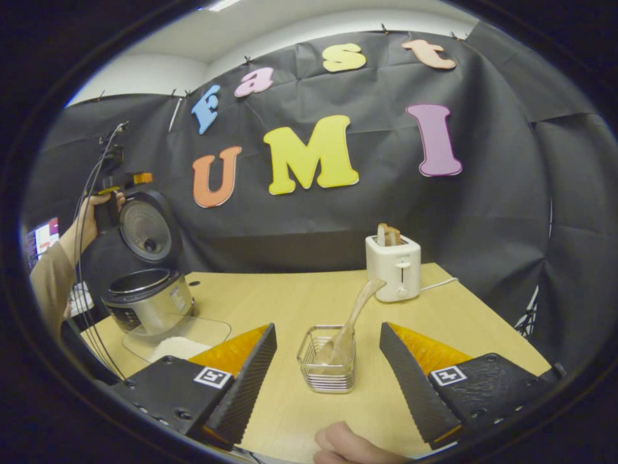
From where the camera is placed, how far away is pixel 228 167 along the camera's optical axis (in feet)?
2.908

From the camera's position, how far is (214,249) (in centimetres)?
93.9

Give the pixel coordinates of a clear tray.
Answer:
(210, 325)

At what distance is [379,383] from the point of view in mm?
228

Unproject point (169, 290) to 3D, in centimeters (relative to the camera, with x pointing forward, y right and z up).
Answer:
(40.6, -34.4, -15.5)

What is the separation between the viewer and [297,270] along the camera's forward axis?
84.4 centimetres

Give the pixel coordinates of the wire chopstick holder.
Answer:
(326, 359)

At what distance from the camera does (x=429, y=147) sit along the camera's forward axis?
0.569 meters

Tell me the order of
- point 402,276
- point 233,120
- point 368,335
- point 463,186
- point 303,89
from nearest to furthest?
1. point 368,335
2. point 402,276
3. point 463,186
4. point 303,89
5. point 233,120

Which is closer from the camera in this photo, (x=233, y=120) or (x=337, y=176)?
(x=337, y=176)

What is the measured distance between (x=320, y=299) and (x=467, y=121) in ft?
2.891

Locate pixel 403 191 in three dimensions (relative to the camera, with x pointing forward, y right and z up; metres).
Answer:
(0.645, 0.318, 0.157)

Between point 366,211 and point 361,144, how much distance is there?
0.277 metres

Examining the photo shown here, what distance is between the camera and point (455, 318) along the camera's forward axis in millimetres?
341

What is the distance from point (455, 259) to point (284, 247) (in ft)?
2.182

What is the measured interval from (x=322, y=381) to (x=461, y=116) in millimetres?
945

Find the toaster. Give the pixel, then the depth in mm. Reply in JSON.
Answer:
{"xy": [394, 267], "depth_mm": 468}

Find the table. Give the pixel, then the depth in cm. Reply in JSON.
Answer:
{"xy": [300, 303], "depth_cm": 57.0}

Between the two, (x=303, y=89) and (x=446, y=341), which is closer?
(x=446, y=341)

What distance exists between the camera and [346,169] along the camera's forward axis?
27.77 inches

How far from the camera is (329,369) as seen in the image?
0.710 ft
